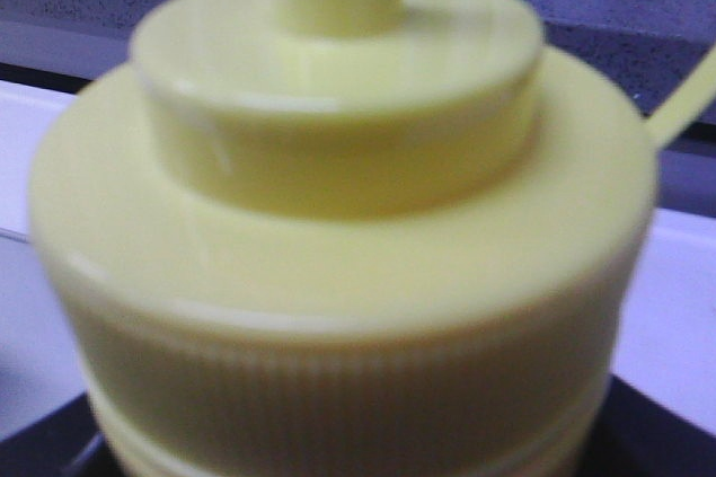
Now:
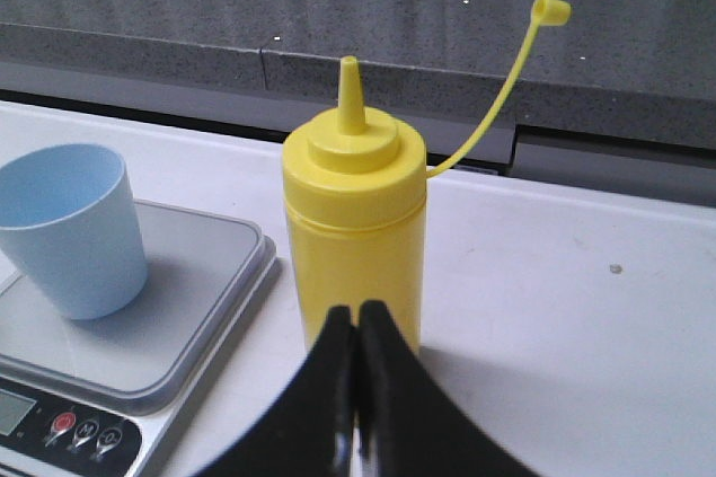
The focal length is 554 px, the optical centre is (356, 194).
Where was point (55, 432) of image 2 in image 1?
out of view
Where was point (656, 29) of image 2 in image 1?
out of view
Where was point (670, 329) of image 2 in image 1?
out of view
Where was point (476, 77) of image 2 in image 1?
[555, 24]
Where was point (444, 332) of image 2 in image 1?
out of view
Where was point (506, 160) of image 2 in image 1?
hidden
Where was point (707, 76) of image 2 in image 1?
out of view
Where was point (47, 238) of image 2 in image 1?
out of view
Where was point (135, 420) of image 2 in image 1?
out of view
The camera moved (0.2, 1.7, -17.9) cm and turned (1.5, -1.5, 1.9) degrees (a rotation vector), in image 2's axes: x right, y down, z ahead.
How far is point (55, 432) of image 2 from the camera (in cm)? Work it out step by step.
Match in image 1: out of view, so can't triangulate
Estimated depth ~ 29.1 cm
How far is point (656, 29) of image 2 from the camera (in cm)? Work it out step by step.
Match in image 1: out of view, so can't triangulate
Estimated depth ~ 49.6 cm
